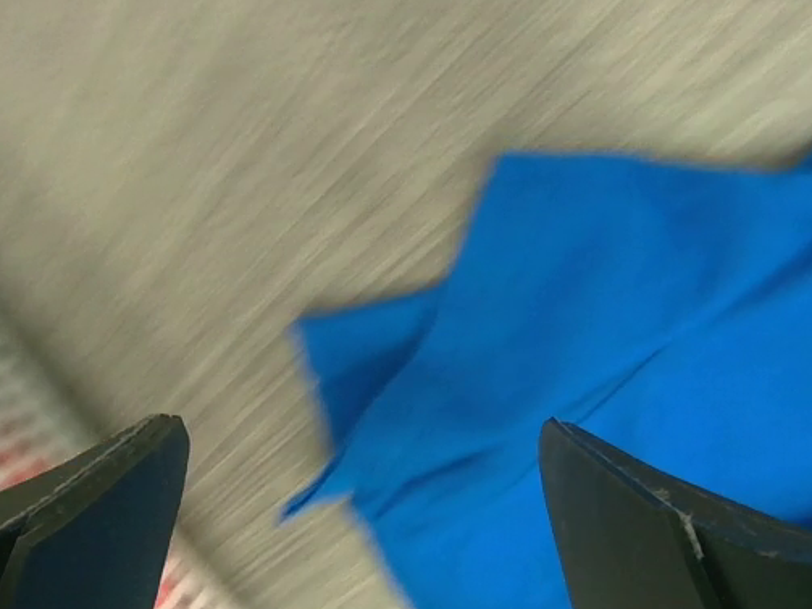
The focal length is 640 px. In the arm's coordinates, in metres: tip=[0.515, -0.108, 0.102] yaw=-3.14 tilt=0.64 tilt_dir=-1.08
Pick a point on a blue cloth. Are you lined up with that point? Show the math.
Blue cloth: at (688, 312)
Going straight down, the gripper lands at: (437, 337)
Offset right in the image ~ 0.078 m
Offset up in the image ~ 0.016 m
Image right, in the arm's axes = (cos(yaw), sin(yaw)) = (cos(-3.14), sin(-3.14)) = (-1.000, -0.002)
Image up, in the arm's axes = (-sin(yaw), cos(yaw)) = (0.002, -1.000)
Move = offset right * image right + offset up * image up = 0.078 * (-1.000, -0.002) + 0.016 * (0.002, -1.000) = (-0.078, -0.016) m
Goal = tip + move = (0.515, -0.108) + (-0.078, -0.016) = (0.437, -0.124) m
Distance to move = sqrt((-0.078)**2 + (-0.016)**2) = 0.080 m
Lined up (within 0.02 m)? 0.080 >= 0.02, so no
